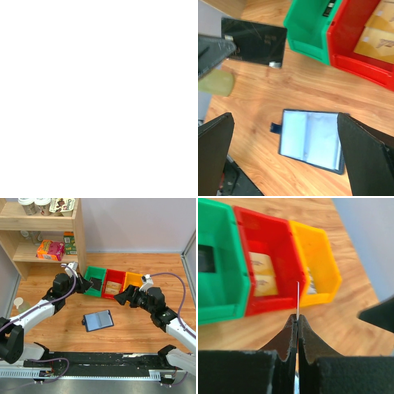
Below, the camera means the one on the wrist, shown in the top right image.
Say which of the card holder @ (311,139) and the black credit card @ (255,40) is closer to the gripper's fingertips.
1) the black credit card
2) the card holder
Answer: 1
